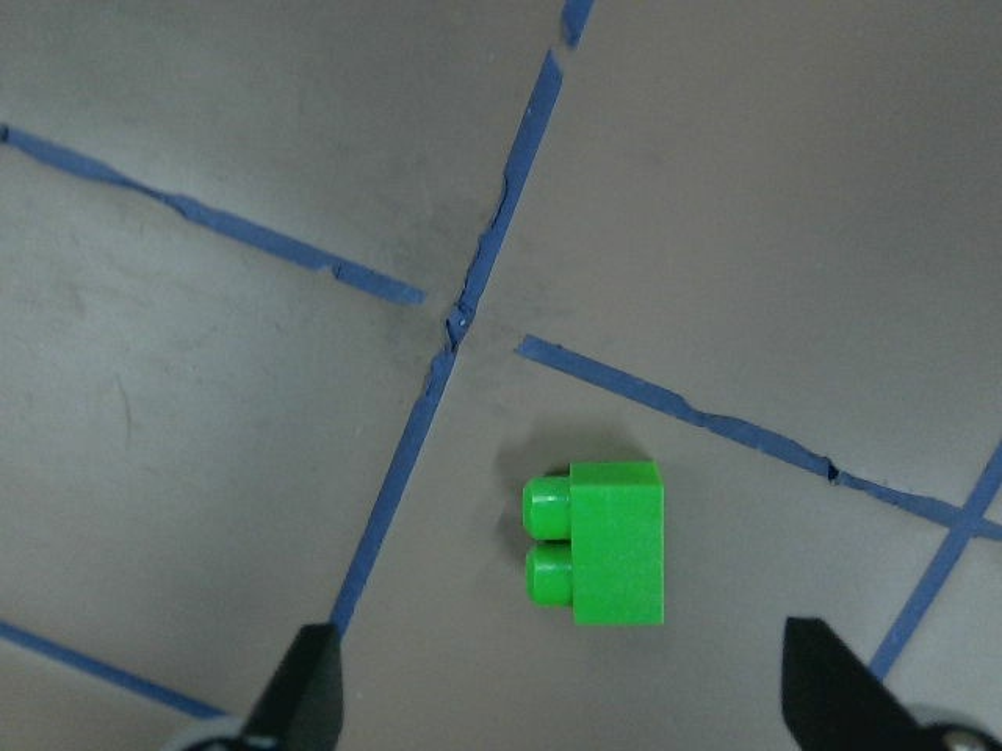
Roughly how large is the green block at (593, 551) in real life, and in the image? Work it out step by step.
Physical size: about 6.6 cm
Opposite edges: (593, 462), (593, 623)
Size in the image = 623 - 462 = 161 px
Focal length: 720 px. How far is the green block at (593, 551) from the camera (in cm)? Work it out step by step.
Distance = focal length * physical size / size in the image = 720 * 6.6 / 161 = 29.5 cm
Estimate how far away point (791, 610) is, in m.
0.327
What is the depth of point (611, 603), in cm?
29.7
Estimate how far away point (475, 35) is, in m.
0.285
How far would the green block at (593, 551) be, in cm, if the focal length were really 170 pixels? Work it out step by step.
Distance = focal length * physical size / size in the image = 170 * 6.6 / 161 = 7.0 cm
